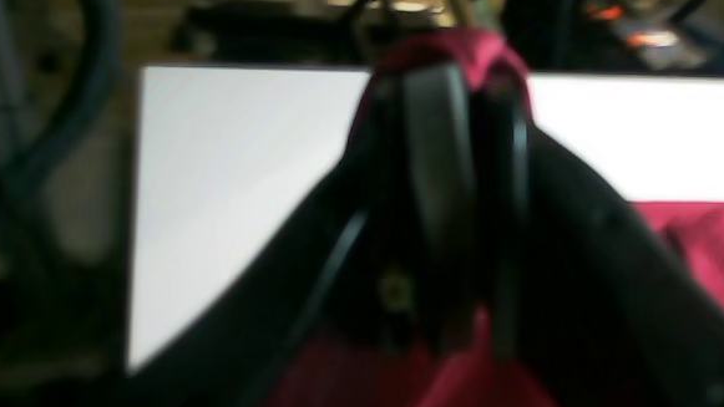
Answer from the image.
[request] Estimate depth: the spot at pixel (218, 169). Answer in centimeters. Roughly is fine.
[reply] Around 43 centimeters
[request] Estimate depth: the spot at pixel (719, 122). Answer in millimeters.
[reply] Around 580 millimeters
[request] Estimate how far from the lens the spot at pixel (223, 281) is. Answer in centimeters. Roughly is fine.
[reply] Around 37 centimeters
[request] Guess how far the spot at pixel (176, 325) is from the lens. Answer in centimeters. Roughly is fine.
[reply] Around 35 centimeters
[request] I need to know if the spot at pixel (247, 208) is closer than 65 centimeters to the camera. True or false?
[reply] True
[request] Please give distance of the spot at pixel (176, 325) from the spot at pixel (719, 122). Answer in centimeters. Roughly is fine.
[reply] Around 49 centimeters
